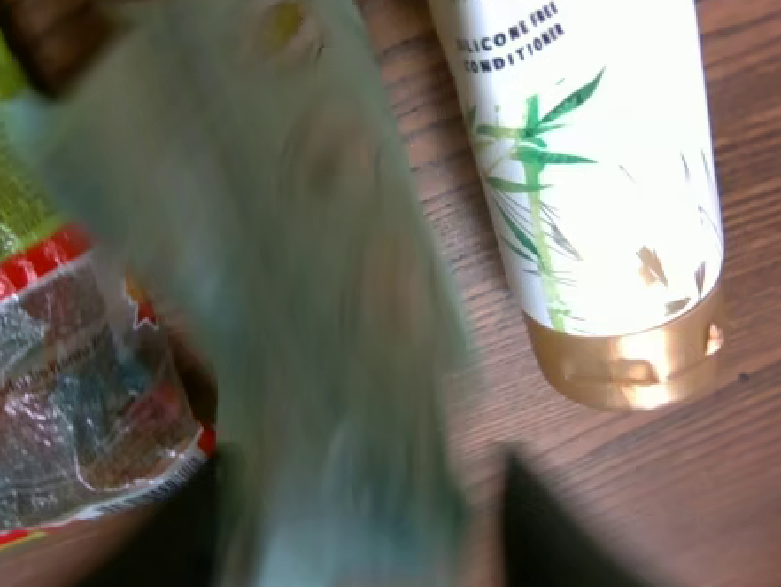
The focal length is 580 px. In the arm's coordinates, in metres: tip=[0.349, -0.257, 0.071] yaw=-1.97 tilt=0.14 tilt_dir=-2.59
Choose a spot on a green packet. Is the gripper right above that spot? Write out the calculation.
Green packet: at (216, 149)
Where the gripper would land: (320, 247)
Error right in the image ~ -0.023 m
Error up in the image ~ 0.035 m
Image right, in the arm's axes = (cos(yaw), sin(yaw)) = (cos(-1.97), sin(-1.97)) = (-0.389, -0.921)
Image up, in the arm's axes = (-sin(yaw), cos(yaw)) = (0.921, -0.389)
Move = error right * image right + error up * image up = -0.023 * (-0.389, -0.921) + 0.035 * (0.921, -0.389) = (0.041, 0.008) m
Goal = tip + move = (0.349, -0.257) + (0.041, 0.008) = (0.390, -0.249) m
Length of the move = sqrt(0.041**2 + 0.008**2) = 0.042 m
Lined up (within 0.02 m)? 0.042 >= 0.02, so no
